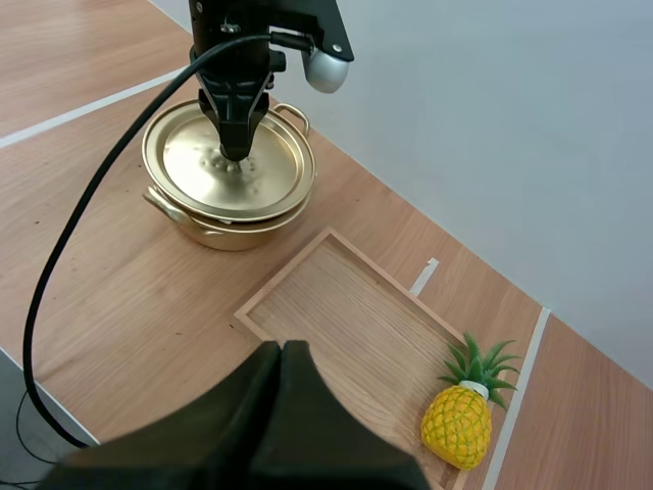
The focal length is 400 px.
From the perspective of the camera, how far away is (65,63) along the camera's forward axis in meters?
0.501

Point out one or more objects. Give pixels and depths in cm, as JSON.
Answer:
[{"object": "small yellow pineapple", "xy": [461, 419], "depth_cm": 34.6}]

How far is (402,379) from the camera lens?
410 mm

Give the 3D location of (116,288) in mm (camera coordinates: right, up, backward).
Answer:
(-202, -38, -375)

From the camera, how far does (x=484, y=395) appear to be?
373 mm

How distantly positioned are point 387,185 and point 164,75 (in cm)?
35.0

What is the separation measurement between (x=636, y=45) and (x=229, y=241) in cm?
40.5

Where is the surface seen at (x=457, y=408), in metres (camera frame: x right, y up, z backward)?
(0.115, -0.144, -0.353)

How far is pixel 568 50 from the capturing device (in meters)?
0.361

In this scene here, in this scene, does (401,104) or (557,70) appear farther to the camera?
(401,104)

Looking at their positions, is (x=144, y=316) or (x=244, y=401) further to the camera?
(x=144, y=316)

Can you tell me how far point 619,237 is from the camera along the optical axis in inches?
17.03

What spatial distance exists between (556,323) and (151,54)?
68.2cm

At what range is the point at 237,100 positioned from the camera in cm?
29.7

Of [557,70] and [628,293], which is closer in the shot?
[557,70]

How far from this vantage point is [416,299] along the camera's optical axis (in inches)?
17.78

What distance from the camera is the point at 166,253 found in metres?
0.410

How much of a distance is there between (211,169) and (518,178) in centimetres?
34.4
